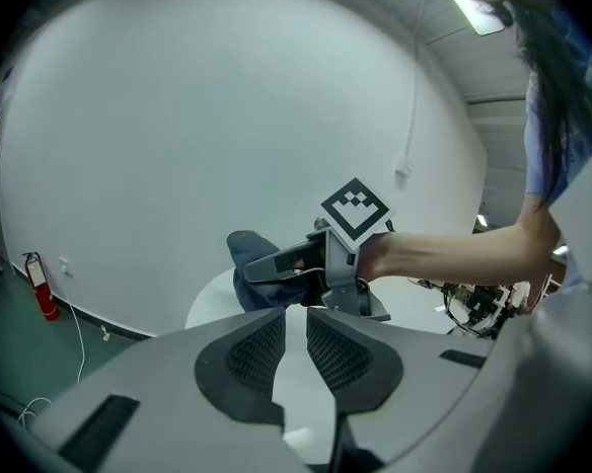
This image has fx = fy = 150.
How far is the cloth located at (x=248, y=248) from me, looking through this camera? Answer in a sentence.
From the viewpoint of this photo, the cloth located at (x=248, y=248) is 226 mm away.
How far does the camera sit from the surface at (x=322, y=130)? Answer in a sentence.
The distance from the camera to the surface at (x=322, y=130) comes out to 535 mm.
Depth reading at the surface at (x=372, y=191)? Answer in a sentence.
The distance from the camera to the surface at (x=372, y=191) is 150 mm.
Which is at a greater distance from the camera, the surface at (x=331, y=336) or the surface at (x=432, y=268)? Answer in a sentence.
Comparing how far the surface at (x=331, y=336) and the surface at (x=432, y=268) are from the camera, the farther is the surface at (x=432, y=268).
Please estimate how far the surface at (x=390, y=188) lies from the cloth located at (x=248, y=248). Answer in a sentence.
The surface at (x=390, y=188) and the cloth located at (x=248, y=248) sit about 801 mm from each other.
